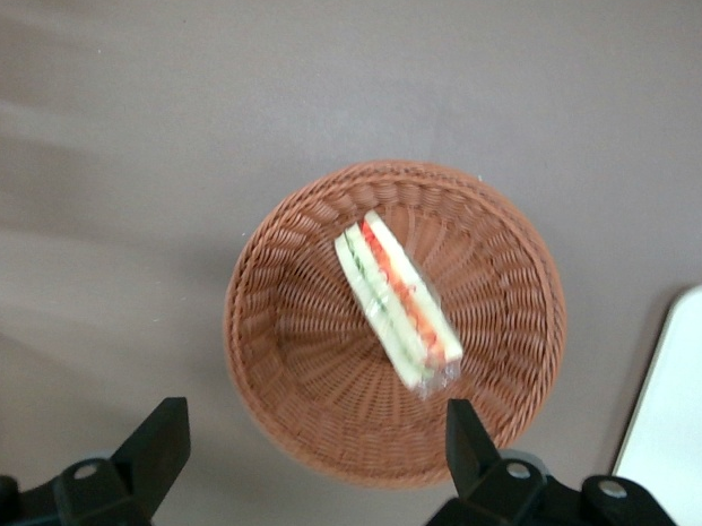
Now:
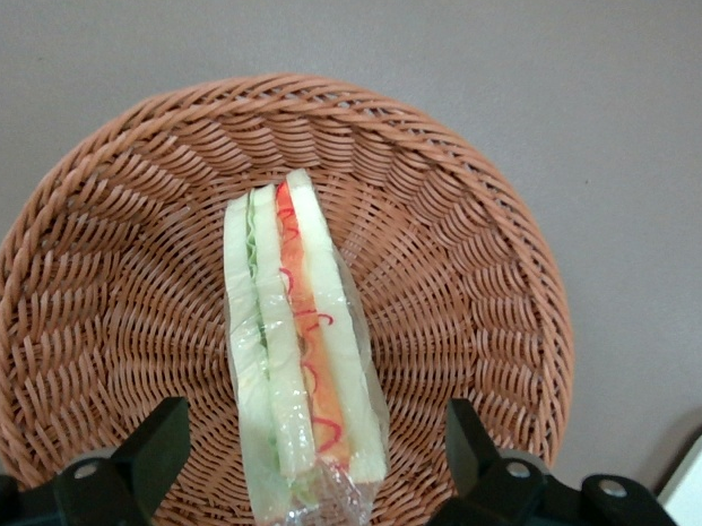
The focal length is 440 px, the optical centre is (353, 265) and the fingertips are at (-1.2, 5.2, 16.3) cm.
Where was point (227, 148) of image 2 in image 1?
[326, 211]
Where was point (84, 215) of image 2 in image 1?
[260, 269]
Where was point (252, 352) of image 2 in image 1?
[380, 315]
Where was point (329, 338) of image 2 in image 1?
[416, 298]
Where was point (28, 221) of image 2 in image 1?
[237, 279]
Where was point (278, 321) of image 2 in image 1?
[388, 297]
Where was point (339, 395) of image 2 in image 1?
[431, 321]
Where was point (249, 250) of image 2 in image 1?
[357, 264]
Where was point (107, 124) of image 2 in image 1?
[267, 218]
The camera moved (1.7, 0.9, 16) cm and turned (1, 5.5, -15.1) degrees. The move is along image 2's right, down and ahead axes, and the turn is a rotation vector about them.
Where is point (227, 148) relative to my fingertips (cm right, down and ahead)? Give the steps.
Same point in image 1: (326, 211)
Lens distortion: small
Corrected for the turn = (326, 211) rotated by (-1, -5.5, 15.1) degrees = (298, 207)
Disparity in x = 298 − 227 = 71 px
Pixels from centre = 298 − 353 = -55 px
Depth = (focal length × move right − pixels from centre × move ahead) / disparity = (440 × 1.7 − (-55) × 16) / 71 = (748 − (-880)) / 71 = 1628 / 71 = 22.9 cm
Right of the camera = (x − centre x) × depth / focal length = (227 − 353) × 22.9 / 440 = -6.6 cm
Down from the camera = (y − centre y) × depth / focal length = (148 − 265) × 22.9 / 440 = -6.1 cm
From the fingertips = (right, down, depth) − fingertips = (-6.6, -6.1, 22.9) − (-1.2, 5.2, 16.3) = (-5.4, -11.3, 6.6) cm
Between the fingers? no
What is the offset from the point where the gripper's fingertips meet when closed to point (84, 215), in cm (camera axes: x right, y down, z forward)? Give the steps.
Same point in image 1: (260, 269)
Lens distortion: small
Corrected for the turn = (260, 269) rotated by (-1, -5.5, 15.1) degrees = (217, 246)
Disparity in x = 217 − 84 = 133 px
Pixels from centre = 217 − 353 = -136 px
Depth = (focal length × move right − pixels from centre × move ahead) / disparity = (440 × 1.7 − (-136) × 16) / 133 = (748 − (-2176)) / 133 = 2924 / 133 = 22.0 cm
Right of the camera ≈ -13.6 cm
Down from the camera ≈ -2.5 cm
From the fingertips = (right, down, depth) − fingertips = (-13.6, -2.5, 22.0) − (-1.2, 5.2, 16.3) = (-12.4, -7.7, 5.7) cm
Between the fingers? no
